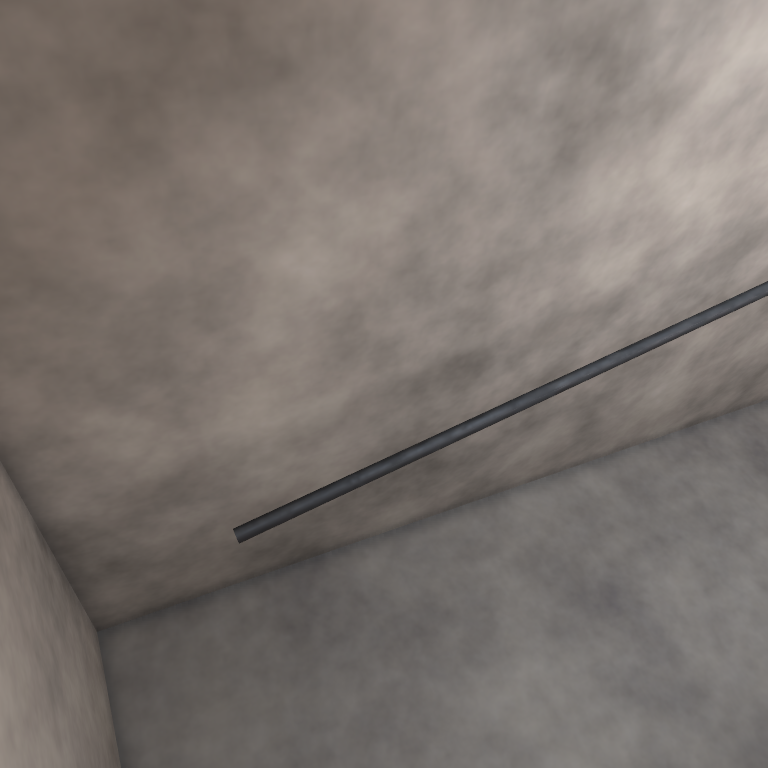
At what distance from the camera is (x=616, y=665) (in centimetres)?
138.3

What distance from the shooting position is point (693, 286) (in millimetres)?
1257

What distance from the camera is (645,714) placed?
132.7 cm

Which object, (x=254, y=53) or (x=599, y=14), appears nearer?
(x=254, y=53)

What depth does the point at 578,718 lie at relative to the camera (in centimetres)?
130.7

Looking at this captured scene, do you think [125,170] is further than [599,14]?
No

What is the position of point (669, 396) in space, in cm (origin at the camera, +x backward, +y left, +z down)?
(-160.7, -67.8, 3.0)

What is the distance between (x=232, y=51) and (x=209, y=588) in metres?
1.066

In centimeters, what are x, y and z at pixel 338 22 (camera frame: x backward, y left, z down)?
(-61.8, 4.1, -33.0)

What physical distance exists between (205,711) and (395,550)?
0.491 m

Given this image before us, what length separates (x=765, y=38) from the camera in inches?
33.68

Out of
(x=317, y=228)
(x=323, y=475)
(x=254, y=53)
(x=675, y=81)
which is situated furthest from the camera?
(x=323, y=475)

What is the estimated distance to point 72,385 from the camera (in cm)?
81.2

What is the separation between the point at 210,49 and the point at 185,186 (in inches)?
5.40

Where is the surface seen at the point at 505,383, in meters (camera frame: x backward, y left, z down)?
(-1.239, -0.222, -0.001)

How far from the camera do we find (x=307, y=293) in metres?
0.859

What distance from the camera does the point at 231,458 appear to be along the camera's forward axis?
1.060m

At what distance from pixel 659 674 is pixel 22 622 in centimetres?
119.6

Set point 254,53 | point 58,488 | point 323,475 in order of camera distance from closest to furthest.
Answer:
1. point 254,53
2. point 58,488
3. point 323,475

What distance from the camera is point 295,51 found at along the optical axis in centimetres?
62.1

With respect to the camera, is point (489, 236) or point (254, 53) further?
point (489, 236)

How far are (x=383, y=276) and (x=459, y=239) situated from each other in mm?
113

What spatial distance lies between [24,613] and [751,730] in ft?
4.363
